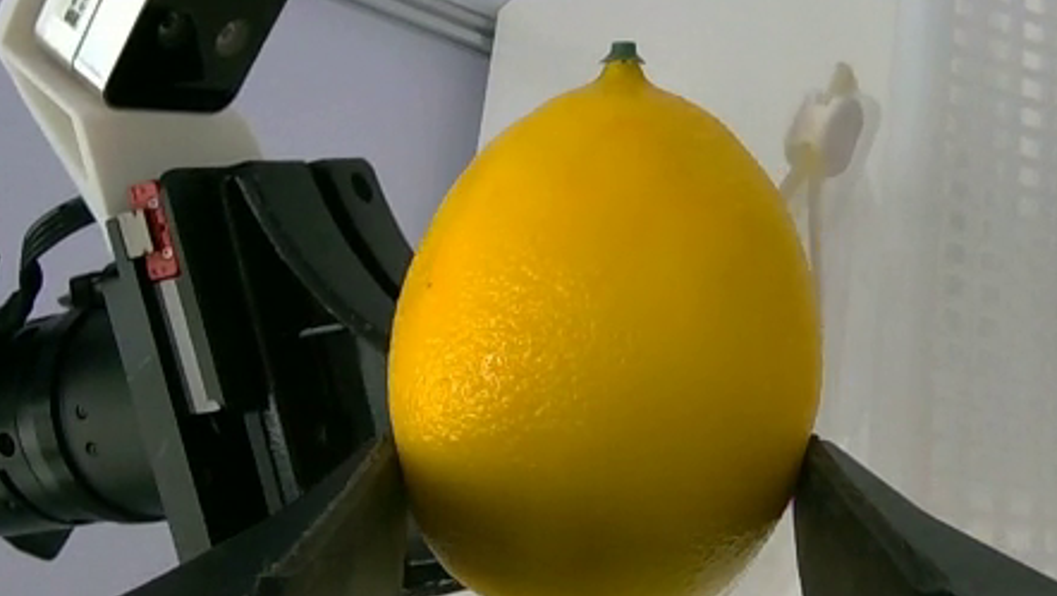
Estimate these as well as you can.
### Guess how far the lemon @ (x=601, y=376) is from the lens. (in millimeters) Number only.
121

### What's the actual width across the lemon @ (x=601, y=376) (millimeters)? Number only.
64

